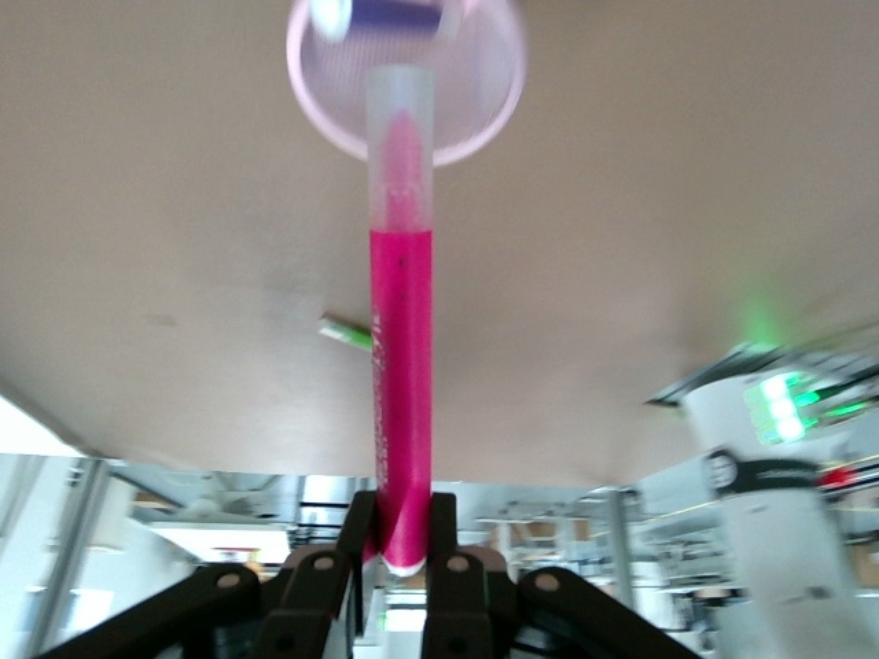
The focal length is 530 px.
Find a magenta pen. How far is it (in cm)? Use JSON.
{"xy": [401, 343], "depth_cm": 12.6}
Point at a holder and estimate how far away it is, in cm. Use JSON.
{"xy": [309, 96], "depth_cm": 21.2}
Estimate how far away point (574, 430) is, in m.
0.888
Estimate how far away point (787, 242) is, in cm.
44.1
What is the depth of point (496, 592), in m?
0.114
